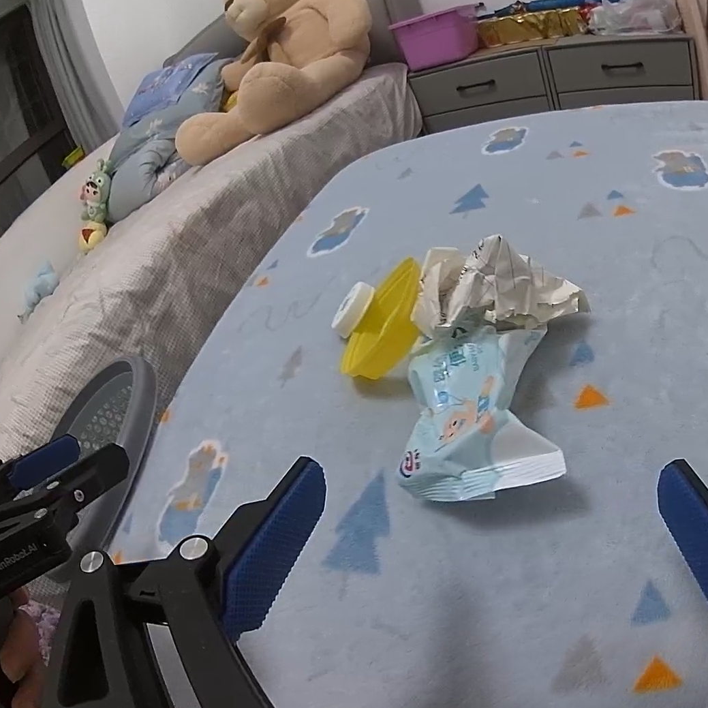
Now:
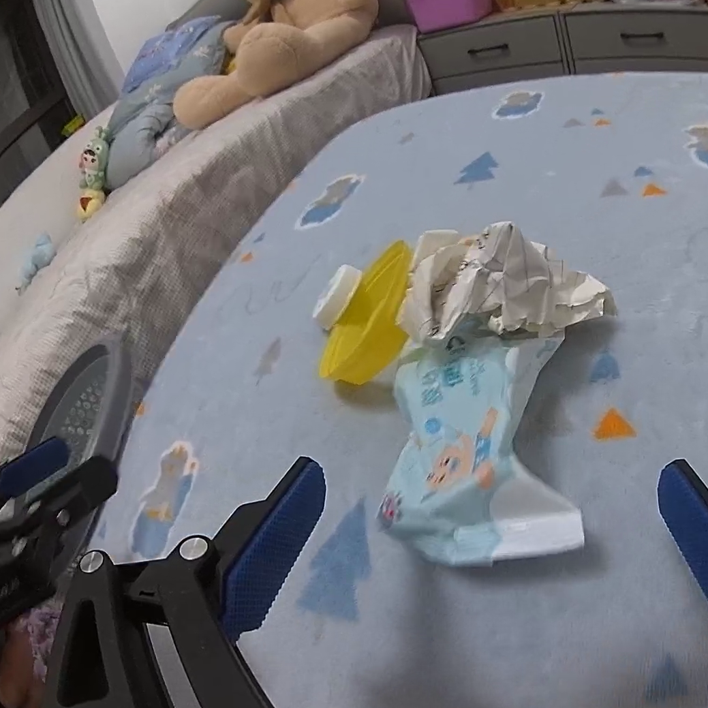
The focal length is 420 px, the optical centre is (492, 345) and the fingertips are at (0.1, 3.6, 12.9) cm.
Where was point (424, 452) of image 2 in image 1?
[435, 419]
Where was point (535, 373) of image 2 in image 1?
[523, 357]
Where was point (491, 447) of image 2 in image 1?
[490, 402]
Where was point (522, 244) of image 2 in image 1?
[509, 251]
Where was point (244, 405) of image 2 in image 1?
[270, 406]
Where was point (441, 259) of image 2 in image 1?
[446, 268]
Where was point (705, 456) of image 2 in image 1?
[669, 417]
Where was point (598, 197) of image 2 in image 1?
[576, 219]
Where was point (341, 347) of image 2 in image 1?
[358, 350]
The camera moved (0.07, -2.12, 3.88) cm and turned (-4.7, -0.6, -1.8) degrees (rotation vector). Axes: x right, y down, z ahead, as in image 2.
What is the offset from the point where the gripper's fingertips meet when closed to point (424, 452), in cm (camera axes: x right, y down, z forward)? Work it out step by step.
Match in image 1: (435, 419)
Lens distortion: small
Corrected for the turn = (435, 419) rotated by (4.7, 0.6, 1.8) degrees = (438, 382)
Shift in y = 382 - 452 = -70 px
Pixels from centre = 382 - 345 = 37 px
Depth = (focal length * move down - pixels from centre * move ahead) / shift = (420 * (-2.12) - 37 * 3.88) / (-70) = (-890.4 - 143.56) / (-70) = -1033.96 / (-70) = 14.8 cm
Right of the camera ~ -2.5 cm
Down from the camera ~ 3.9 cm
From the fingertips = (right, down, depth) - fingertips = (-2.5, 3.9, 14.8) - (0.1, 3.6, 12.9) = (-2.6, 0.3, 1.9) cm
Between the fingers? no
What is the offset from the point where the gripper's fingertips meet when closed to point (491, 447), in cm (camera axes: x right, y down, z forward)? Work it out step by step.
Match in image 1: (490, 402)
Lens distortion: small
Corrected for the turn = (490, 402) rotated by (4.7, 0.6, 1.8) degrees = (493, 367)
Shift in y = 367 - 447 = -80 px
Pixels from centre = 367 - 345 = 22 px
Depth = (focal length * move down - pixels from centre * move ahead) / shift = (420 * (-2.12) - 22 * 3.88) / (-80) = (-890.4 - 85.36) / (-80) = -975.76 / (-80) = 12.2 cm
Right of the camera = (x - centre x) * depth / focal length = (491 - 492) * 12.2 / 420 = 0.0 cm
Down from the camera = (y - centre y) * depth / focal length = (447 - 345) * 12.2 / 420 = 3.0 cm
From the fingertips = (right, down, depth) - fingertips = (0.0, 3.0, 12.2) - (0.1, 3.6, 12.9) = (-0.1, -0.6, -0.7) cm
Between the fingers? yes
